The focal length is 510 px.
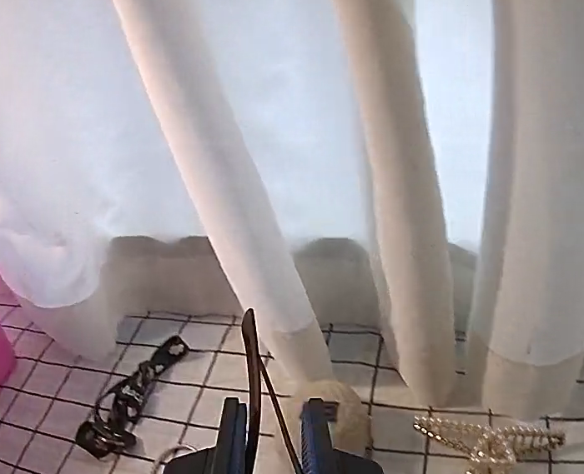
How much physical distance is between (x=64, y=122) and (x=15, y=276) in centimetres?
14.8

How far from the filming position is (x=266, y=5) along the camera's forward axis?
0.32 meters

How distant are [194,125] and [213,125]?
0.035 feet

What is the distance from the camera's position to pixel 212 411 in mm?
388

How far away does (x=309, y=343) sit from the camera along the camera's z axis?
0.37m

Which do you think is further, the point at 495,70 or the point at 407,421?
the point at 407,421

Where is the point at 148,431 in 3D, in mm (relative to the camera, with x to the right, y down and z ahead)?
(-115, 154, 379)

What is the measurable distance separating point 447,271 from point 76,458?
0.32 m

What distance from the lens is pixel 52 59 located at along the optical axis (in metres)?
0.37

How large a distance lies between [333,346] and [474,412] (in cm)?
13.4

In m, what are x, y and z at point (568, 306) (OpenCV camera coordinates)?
(0.167, 0.038, 0.275)

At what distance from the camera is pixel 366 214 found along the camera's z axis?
0.34 metres

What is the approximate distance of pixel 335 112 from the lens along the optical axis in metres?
0.35

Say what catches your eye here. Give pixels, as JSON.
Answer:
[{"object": "thin brown clip", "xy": [253, 370]}]

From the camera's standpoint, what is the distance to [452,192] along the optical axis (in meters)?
0.37

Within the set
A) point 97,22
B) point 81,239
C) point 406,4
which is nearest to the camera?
point 406,4

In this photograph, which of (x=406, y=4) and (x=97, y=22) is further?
(x=97, y=22)

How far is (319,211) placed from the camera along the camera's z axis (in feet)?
1.31
